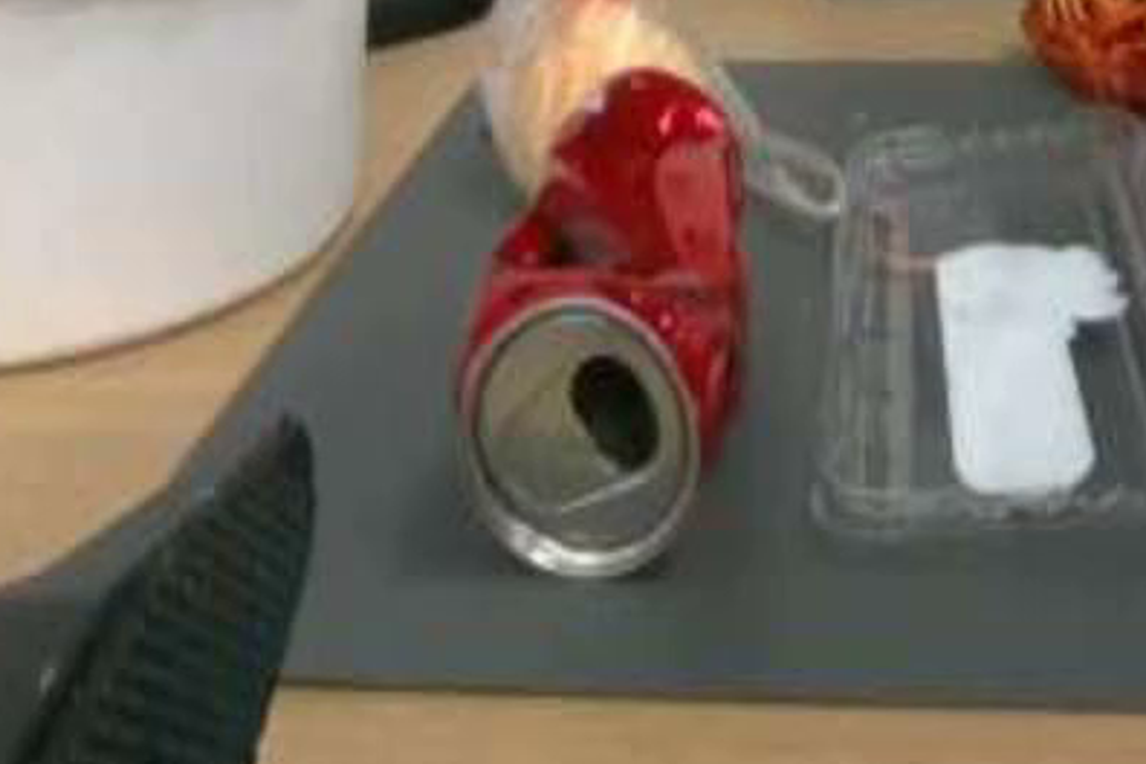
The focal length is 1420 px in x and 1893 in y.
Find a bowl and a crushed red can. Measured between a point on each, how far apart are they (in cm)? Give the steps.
Bowl: at (21, 91), depth ≈ 38.6 cm
Crushed red can: at (600, 366), depth ≈ 31.5 cm
Offset in the image plane ≈ 17.6 cm
Depth offset = 38.6 − 31.5 = 7.1 cm
Distance = √(offset in the image plane² + depth offset²) = √(17.6² + 7.1²) = 19.0 cm
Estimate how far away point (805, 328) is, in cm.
42.6
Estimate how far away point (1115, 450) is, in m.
0.354
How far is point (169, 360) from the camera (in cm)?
42.7
